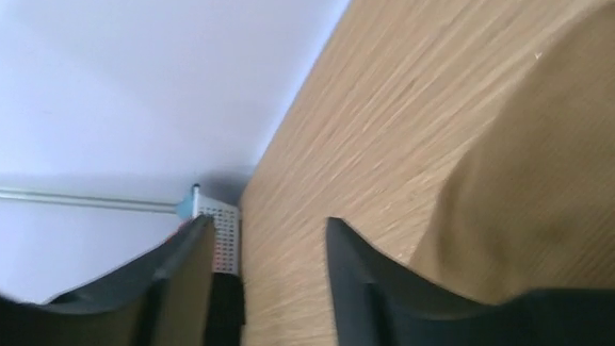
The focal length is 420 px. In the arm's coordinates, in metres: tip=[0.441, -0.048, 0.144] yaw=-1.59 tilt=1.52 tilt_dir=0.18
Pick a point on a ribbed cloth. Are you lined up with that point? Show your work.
Ribbed cloth: at (523, 218)
Where the gripper would land, going straight down: (547, 255)
Gap right in the image ≈ -0.008 m
Gap up in the image ≈ 0.021 m
Image right, in the arm's axes = (cos(yaw), sin(yaw)) = (cos(-1.59), sin(-1.59)) = (-0.019, -1.000)
Image up, in the arm's axes = (-sin(yaw), cos(yaw)) = (1.000, -0.019)
Move = gap right × image right + gap up × image up = -0.008 × (-0.019, -1.000) + 0.021 × (1.000, -0.019) = (0.021, 0.008) m
New position = tip + move = (0.441, -0.048) + (0.021, 0.008) = (0.462, -0.040) m
Distance to move = √(0.021² + 0.008²) = 0.022 m
Lined up (within 0.02 m)? 0.022 ≥ 0.02, so no
